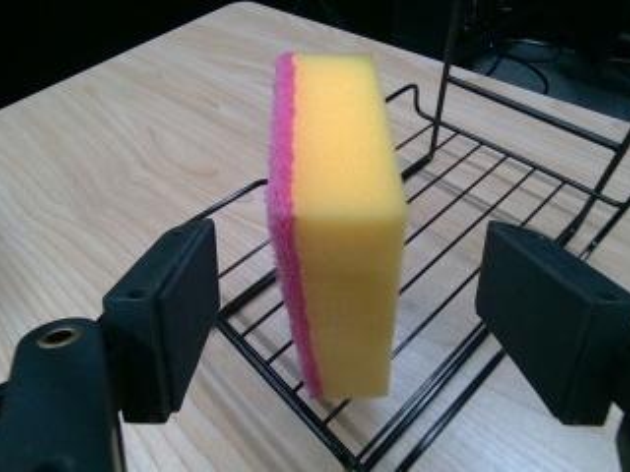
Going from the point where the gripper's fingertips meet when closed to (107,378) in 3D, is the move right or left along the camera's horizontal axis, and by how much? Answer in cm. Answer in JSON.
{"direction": "left", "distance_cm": 3.6}

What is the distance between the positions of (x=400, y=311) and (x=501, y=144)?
16.7 centimetres

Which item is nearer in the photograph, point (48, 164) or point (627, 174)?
point (627, 174)

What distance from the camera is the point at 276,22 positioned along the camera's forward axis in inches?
19.35

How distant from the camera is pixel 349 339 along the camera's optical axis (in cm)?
12.5

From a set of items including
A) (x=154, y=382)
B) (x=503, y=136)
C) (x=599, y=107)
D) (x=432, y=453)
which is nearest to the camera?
(x=154, y=382)

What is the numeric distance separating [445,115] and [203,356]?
10.31 inches

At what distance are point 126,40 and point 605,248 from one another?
0.783 meters

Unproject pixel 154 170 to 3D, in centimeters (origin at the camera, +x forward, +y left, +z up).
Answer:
(33.1, 12.4, 5.1)

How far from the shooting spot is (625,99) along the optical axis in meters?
1.401

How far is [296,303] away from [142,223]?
217mm

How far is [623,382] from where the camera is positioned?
68 millimetres

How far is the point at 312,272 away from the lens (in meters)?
0.100

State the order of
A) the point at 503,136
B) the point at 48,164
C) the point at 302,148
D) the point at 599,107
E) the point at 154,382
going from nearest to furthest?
the point at 154,382, the point at 302,148, the point at 503,136, the point at 48,164, the point at 599,107

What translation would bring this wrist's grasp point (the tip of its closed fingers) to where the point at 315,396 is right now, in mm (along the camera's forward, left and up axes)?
(52, 8, -55)

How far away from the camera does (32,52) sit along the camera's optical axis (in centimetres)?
67.0

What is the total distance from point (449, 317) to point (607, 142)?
0.390ft

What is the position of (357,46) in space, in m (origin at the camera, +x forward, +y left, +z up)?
(0.439, -0.043, 0.195)

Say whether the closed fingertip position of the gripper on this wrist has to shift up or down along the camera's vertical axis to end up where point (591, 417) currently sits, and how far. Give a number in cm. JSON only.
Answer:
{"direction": "down", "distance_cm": 2.5}

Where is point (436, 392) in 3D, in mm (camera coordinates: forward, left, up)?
(200, -57, -73)

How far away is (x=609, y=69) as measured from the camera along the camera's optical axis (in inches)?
59.57

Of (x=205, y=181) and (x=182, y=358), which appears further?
(x=205, y=181)

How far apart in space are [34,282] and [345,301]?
9.66 inches

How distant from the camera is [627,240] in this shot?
0.820ft

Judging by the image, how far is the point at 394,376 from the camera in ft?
0.685

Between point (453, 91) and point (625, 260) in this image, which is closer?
point (625, 260)

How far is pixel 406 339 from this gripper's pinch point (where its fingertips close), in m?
0.123
